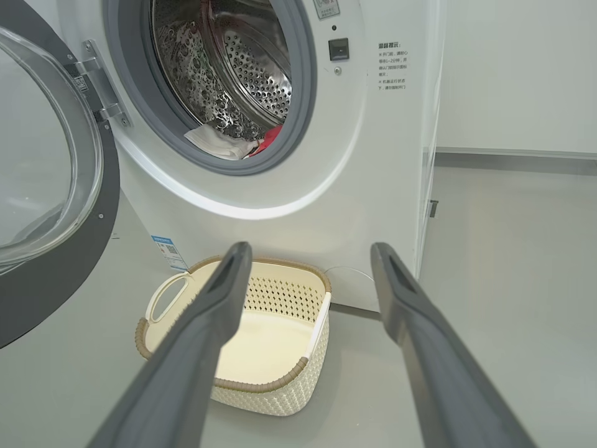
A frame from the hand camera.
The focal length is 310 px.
In this picture, how far from the camera is the basket at x=249, y=386? -> 0.384 m.
Along the viewing direction, how far away is the spot at pixel x=217, y=191? -> 0.539 m.
Please tell me whether the spot at pixel x=509, y=118 or the spot at pixel x=170, y=140 is farther from the camera. -> The spot at pixel x=509, y=118.
does the spot at pixel x=461, y=88 sit further than 1.8 m away from the lens
Yes or no? -> No.
Work out how far the spot at pixel x=246, y=423 is from the camera's viewpoint. -> 0.440 m.
How far off is the spot at pixel x=127, y=347 from whoever took this picture? -> 0.594 m.
